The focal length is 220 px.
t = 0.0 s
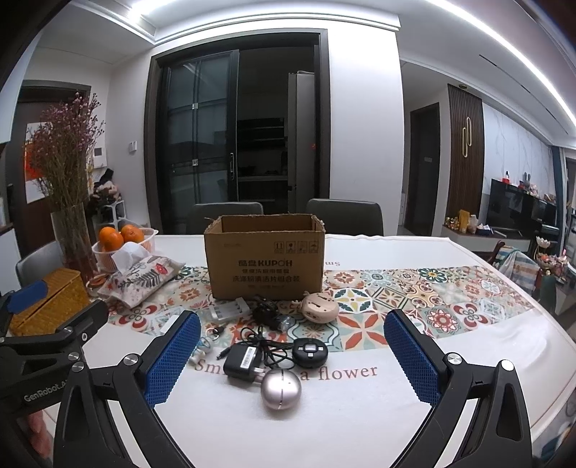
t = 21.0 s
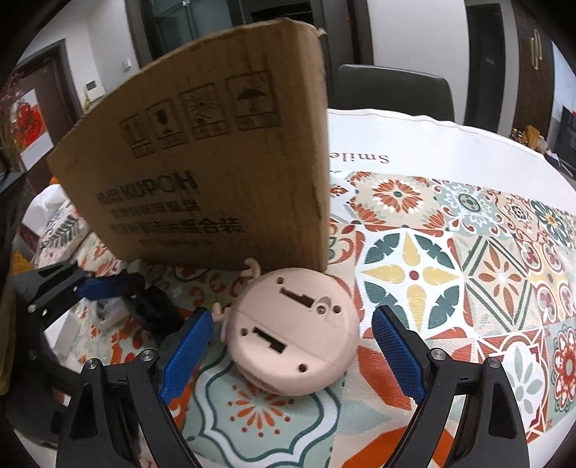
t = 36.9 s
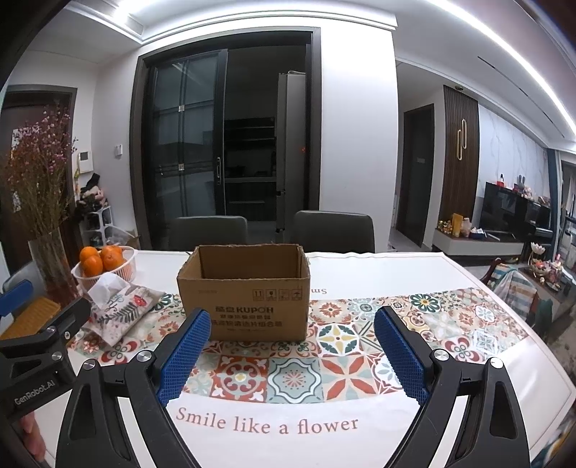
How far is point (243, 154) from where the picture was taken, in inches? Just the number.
129.1
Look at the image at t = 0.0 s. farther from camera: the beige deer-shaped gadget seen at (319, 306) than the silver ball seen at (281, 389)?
Yes.
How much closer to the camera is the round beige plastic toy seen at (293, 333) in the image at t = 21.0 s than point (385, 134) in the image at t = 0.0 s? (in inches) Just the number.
51.5
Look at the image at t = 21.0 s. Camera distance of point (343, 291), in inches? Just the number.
4.4
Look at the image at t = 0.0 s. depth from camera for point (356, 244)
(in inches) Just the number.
30.3
